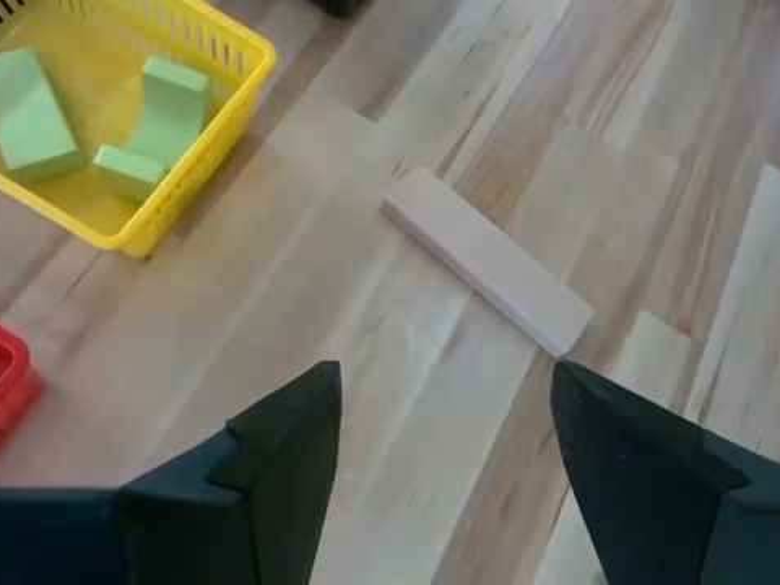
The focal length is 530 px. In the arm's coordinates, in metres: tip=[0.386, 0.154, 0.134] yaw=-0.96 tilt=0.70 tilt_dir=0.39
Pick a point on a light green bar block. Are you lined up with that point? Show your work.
Light green bar block: at (41, 155)
Going straight down, the gripper lands at: (374, 437)
Offset right in the picture: about -0.156 m
Offset up in the picture: about 0.119 m
Picture right, in the arm's axes = (cos(yaw), sin(yaw)) = (cos(-0.96), sin(-0.96)) = (0.574, -0.819)
Picture up, in the arm's axes = (-sin(yaw), cos(yaw)) = (0.819, 0.574)
Move = offset right * picture right + offset up * picture up = -0.156 * (0.574, -0.819) + 0.119 * (0.819, 0.574) = (0.008, 0.196) m
New position = tip + move = (0.386, 0.154) + (0.008, 0.196) = (0.394, 0.350) m
Length of the move = sqrt(0.008^2 + 0.196^2) = 0.196 m
Lined up (within 0.02 m)? 0.196 >= 0.02, so no
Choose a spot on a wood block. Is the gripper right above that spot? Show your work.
Wood block: at (522, 290)
Going straight down, the gripper lands at: (374, 437)
Offset right in the picture: about 0.073 m
Offset up in the picture: about 0.073 m
Picture right, in the arm's axes = (cos(yaw), sin(yaw)) = (cos(-0.96), sin(-0.96)) = (0.574, -0.819)
Picture up, in the arm's axes = (-sin(yaw), cos(yaw)) = (0.819, 0.574)
Move = offset right * picture right + offset up * picture up = 0.073 * (0.574, -0.819) + 0.073 * (0.819, 0.574) = (0.102, -0.018) m
New position = tip + move = (0.386, 0.154) + (0.102, -0.018) = (0.488, 0.136) m
Length of the move = sqrt(0.102^2 + (-0.018)^2) = 0.104 m
Lined up (within 0.02 m)? 0.104 >= 0.02, so no
